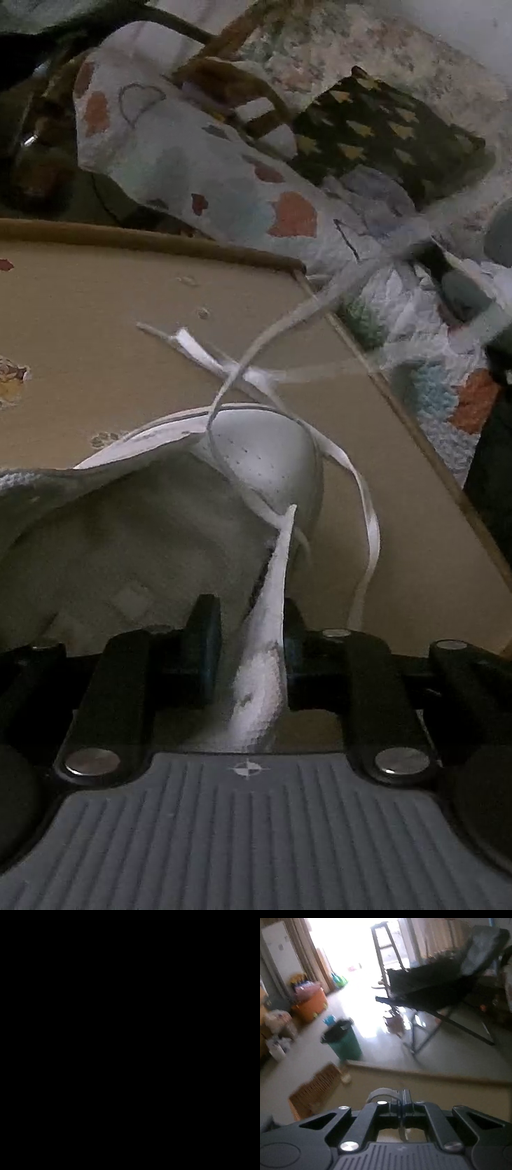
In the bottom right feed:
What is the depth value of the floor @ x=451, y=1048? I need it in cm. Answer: 110.1
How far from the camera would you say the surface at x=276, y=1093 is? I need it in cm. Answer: 136.0
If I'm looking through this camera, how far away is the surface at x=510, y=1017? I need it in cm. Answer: 103.2
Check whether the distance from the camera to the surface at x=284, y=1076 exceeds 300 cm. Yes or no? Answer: no
